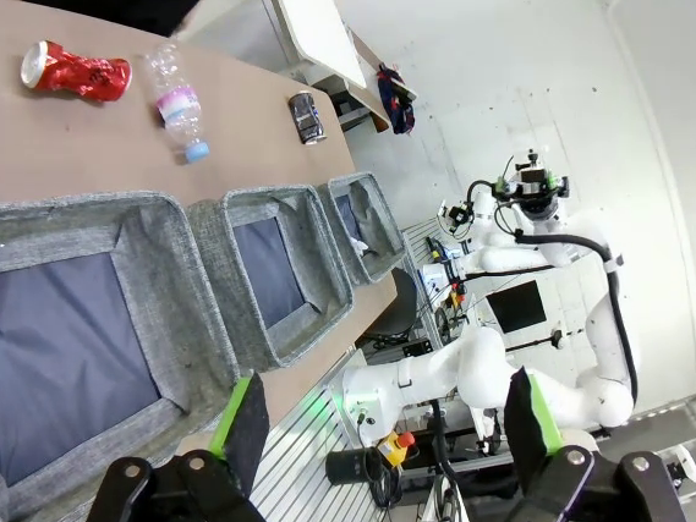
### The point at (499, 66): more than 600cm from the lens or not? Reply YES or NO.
NO

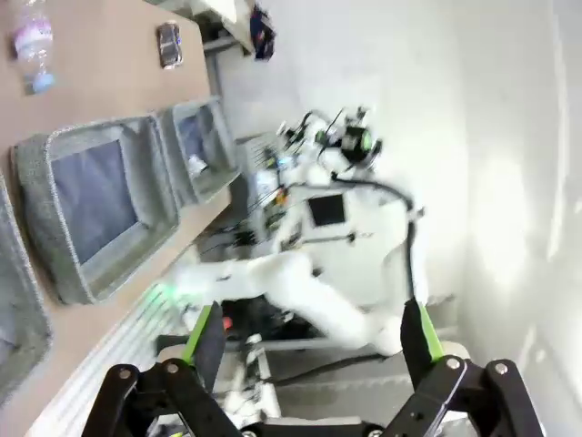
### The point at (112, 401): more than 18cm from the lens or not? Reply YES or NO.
NO

